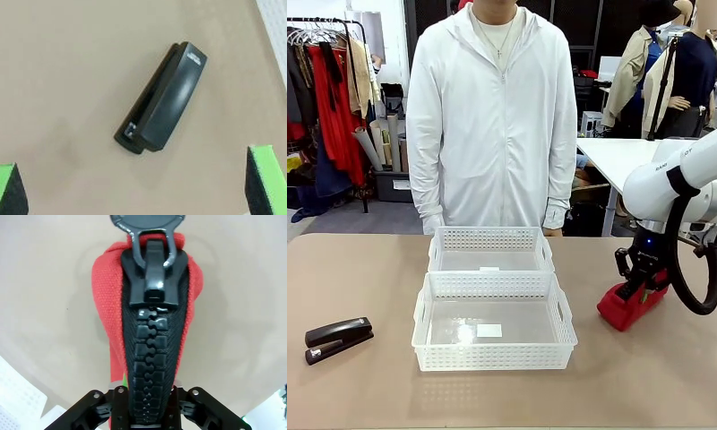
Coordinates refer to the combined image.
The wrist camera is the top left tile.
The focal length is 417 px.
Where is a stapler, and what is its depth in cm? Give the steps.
Location: (163, 98)
Edges: (132, 152), (197, 49)
Size in the image = √((197 − 132)² + (152 − 49)²) = 122 px
Actual size ≈ 12.0 cm
Depth = focal length × actual size / size in the image = 417 × 12.0 / 122 = 41.0 cm
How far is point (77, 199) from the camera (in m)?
0.389
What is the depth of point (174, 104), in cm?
38.1
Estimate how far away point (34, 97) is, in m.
0.394
